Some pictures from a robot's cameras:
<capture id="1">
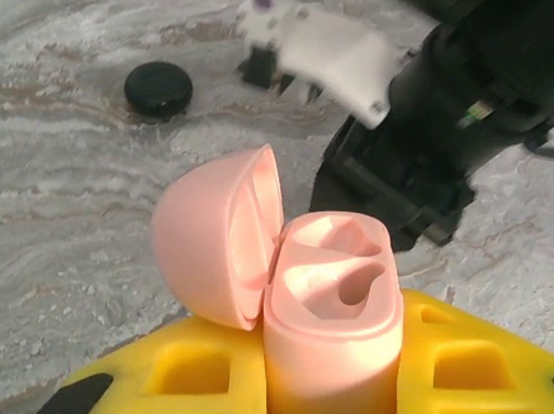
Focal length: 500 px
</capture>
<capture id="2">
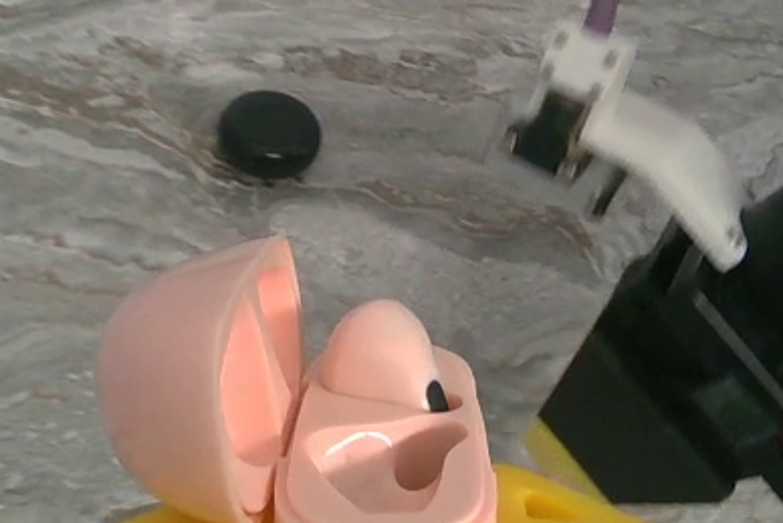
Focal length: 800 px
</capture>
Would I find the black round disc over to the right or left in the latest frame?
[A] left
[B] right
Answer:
[A]
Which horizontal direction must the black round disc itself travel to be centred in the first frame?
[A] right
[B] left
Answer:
[A]
